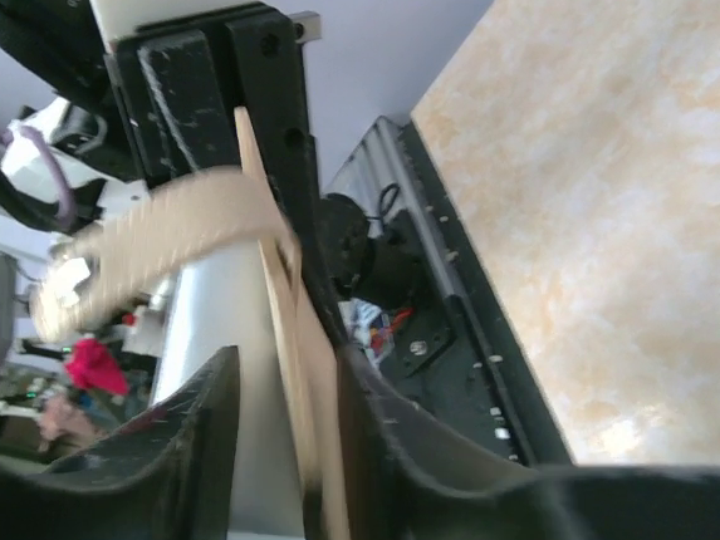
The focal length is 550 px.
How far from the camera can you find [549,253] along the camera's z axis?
439mm

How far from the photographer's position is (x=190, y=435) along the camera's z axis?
8.3 centimetres

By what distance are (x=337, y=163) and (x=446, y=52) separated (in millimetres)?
215

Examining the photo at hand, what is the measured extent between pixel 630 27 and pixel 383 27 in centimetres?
32.7

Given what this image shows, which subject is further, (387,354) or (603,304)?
(387,354)

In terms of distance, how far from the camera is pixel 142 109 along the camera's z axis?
0.187m

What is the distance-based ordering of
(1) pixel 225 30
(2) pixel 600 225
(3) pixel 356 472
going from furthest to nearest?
(2) pixel 600 225 → (1) pixel 225 30 → (3) pixel 356 472

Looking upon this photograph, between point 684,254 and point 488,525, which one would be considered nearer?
point 488,525

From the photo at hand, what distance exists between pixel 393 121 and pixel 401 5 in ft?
0.505

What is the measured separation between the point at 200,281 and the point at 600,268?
32.2 centimetres

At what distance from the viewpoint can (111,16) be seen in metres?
0.176

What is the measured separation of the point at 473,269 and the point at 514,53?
9.17 inches

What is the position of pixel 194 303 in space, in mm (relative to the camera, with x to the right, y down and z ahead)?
(-48, 10, 152)

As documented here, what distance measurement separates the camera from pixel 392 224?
635 mm

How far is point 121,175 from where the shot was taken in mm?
329

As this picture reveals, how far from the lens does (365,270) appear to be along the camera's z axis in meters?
0.526

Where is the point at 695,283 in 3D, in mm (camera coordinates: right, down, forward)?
(195, 8, 338)

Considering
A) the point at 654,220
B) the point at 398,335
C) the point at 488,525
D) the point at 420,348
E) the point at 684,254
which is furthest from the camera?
the point at 398,335

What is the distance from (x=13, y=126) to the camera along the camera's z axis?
1.519 ft

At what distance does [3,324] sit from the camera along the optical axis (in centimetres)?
69.1

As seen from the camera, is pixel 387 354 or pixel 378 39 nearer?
pixel 387 354

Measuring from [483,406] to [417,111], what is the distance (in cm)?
40.6

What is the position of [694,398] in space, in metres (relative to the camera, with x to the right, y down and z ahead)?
(0.183, 0.071, 0.316)
